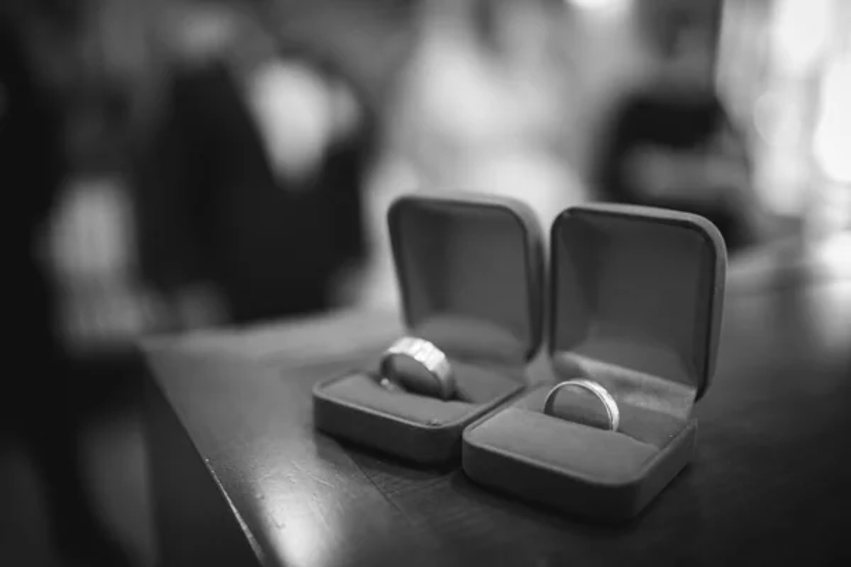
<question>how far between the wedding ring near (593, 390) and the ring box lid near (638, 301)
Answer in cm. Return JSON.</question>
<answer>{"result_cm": 3.3}</answer>
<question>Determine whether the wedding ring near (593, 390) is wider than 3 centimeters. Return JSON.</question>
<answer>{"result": false}</answer>
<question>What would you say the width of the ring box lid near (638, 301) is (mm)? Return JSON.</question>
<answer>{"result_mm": 49}</answer>
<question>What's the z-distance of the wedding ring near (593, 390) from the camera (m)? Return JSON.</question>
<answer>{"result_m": 0.303}</answer>
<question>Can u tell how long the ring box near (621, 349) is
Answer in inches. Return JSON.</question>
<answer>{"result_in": 3.3}</answer>
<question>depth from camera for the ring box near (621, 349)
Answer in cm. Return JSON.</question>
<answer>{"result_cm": 32.7}</answer>
